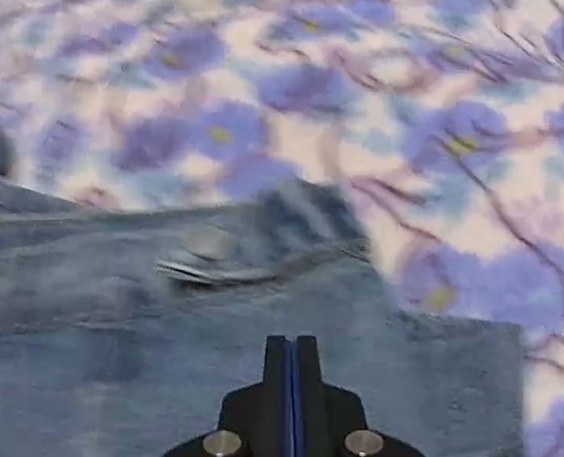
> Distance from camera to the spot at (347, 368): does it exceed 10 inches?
No
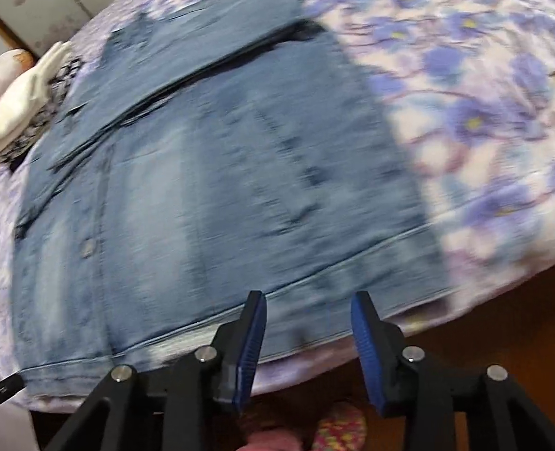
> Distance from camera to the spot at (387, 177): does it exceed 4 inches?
Yes
